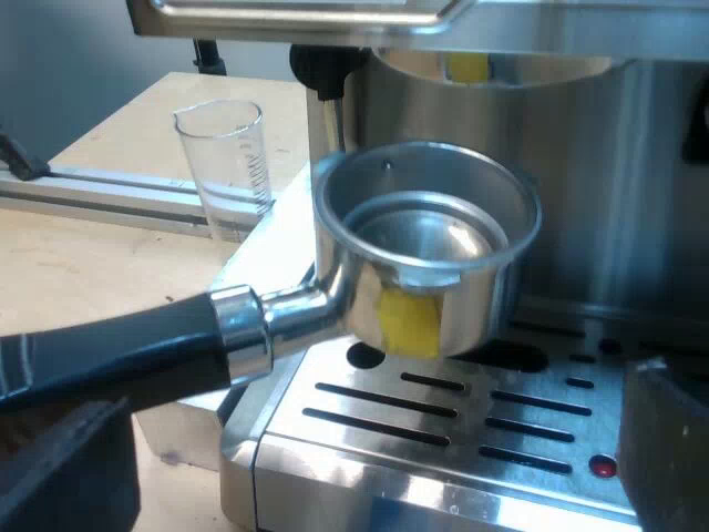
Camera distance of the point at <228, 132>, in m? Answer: Estimated at 0.44 m.
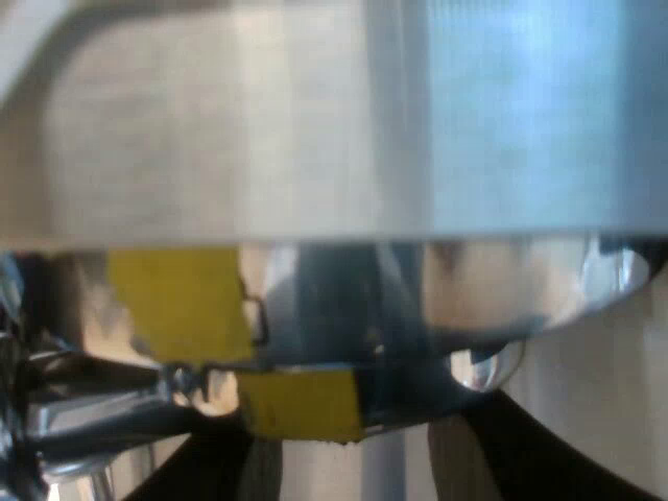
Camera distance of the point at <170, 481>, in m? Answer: Estimated at 0.08 m.
